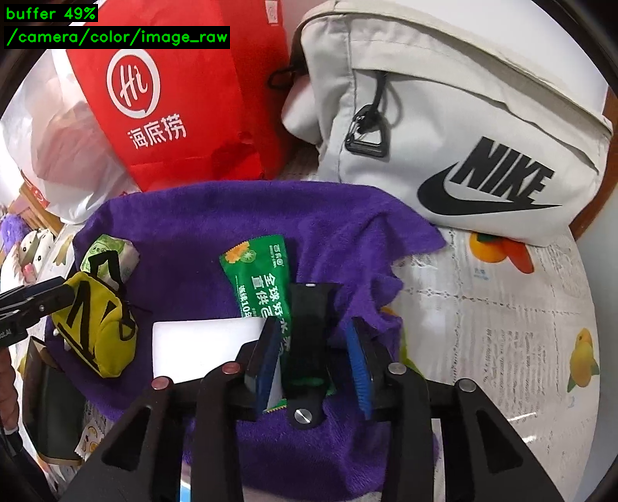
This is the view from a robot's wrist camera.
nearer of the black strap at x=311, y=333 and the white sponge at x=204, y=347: white sponge
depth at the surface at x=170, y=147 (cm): 19
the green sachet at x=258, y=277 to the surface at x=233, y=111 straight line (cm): 14
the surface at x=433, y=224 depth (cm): 19
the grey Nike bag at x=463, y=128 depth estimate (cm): 11
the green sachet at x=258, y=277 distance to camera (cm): 16
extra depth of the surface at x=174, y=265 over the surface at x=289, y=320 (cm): 4
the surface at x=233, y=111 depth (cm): 16
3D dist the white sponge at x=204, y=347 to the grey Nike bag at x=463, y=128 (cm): 21
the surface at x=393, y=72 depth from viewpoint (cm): 11
